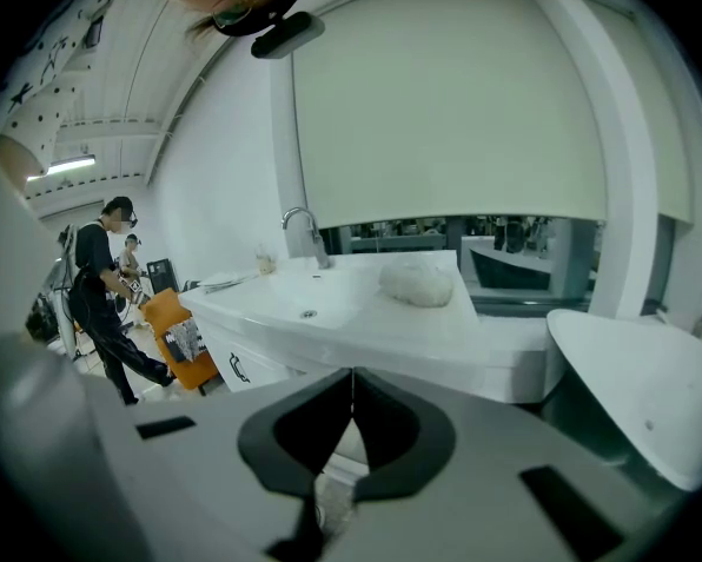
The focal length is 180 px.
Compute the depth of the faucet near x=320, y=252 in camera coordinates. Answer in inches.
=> Maybe 26.9 inches.
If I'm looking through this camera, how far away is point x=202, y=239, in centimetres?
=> It's roughly 125.3 centimetres from the lens.
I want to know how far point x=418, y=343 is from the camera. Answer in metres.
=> It's roughly 0.199 metres from the lens.
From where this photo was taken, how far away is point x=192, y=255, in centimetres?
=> Approximately 143.1 centimetres.
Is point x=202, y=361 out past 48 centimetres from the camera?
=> yes
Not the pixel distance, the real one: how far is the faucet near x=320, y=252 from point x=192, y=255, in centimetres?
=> About 165.3 centimetres, straight-line.
